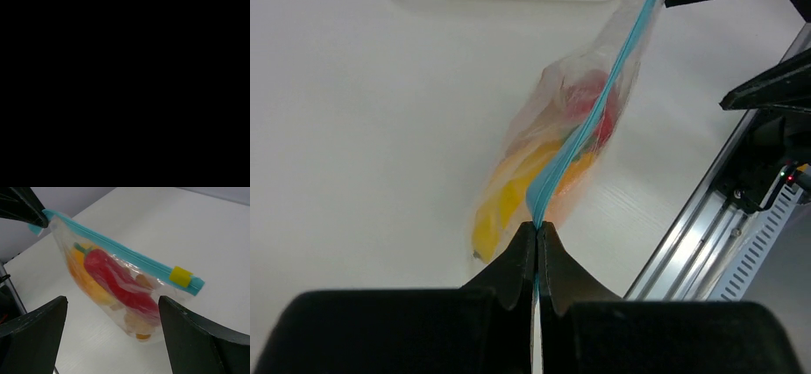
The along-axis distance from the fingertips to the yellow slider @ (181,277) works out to 0.9 centimeters.
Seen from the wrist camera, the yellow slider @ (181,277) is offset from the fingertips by 5.2 centimeters to the right.
